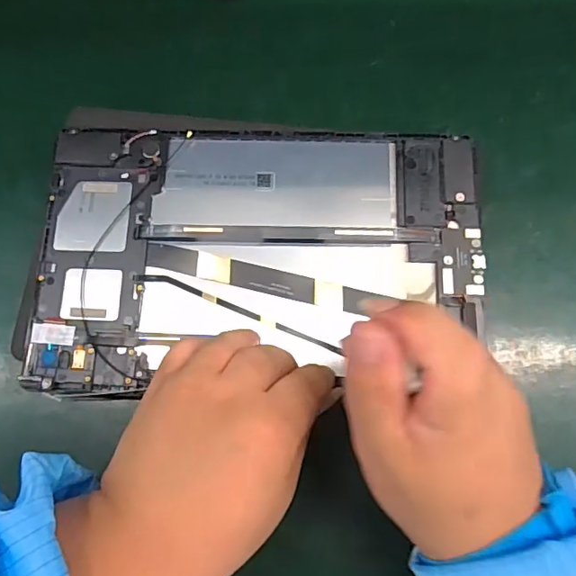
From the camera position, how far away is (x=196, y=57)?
0.33 metres

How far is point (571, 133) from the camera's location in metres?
0.33

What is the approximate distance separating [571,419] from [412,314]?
165mm

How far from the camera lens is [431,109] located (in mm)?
329

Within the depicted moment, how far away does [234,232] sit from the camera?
284 millimetres

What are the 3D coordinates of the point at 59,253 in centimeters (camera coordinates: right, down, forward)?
(-12.7, -1.9, 28.1)

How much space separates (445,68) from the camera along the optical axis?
0.34m

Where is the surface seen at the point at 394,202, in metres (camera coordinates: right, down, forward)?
(0.059, -0.048, 0.288)

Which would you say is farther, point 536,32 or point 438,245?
point 536,32

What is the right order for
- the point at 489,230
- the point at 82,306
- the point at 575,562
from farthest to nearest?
the point at 489,230 → the point at 82,306 → the point at 575,562

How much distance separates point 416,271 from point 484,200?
0.07 m

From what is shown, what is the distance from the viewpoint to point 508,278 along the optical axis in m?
0.31

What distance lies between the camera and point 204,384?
0.22 metres

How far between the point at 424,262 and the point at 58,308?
0.655 feet

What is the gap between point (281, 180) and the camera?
0.29m

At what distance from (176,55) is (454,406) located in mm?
282

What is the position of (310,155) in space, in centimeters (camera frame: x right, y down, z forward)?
(1.3, -7.6, 29.4)

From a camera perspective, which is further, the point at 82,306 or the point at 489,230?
the point at 489,230

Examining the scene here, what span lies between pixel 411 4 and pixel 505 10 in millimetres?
62

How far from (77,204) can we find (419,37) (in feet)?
0.80

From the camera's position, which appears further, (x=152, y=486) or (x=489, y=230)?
(x=489, y=230)

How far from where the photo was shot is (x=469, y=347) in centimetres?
17.8

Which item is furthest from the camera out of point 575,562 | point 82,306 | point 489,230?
point 489,230
